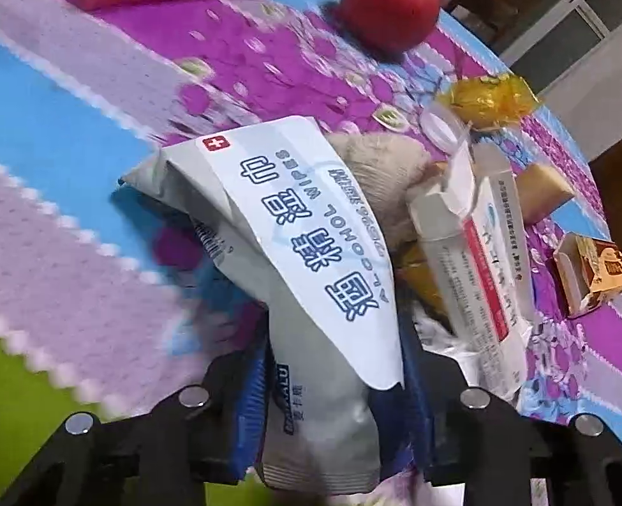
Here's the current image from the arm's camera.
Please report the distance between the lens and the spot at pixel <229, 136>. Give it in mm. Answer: 111 millimetres
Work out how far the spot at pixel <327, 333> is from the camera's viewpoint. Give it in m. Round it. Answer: 0.09 metres
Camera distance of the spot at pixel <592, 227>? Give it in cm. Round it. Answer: 40 centimetres
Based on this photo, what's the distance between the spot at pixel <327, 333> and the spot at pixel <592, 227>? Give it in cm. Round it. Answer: 47 centimetres
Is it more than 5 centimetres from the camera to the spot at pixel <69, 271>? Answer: Yes
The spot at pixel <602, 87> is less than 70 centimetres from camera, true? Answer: No
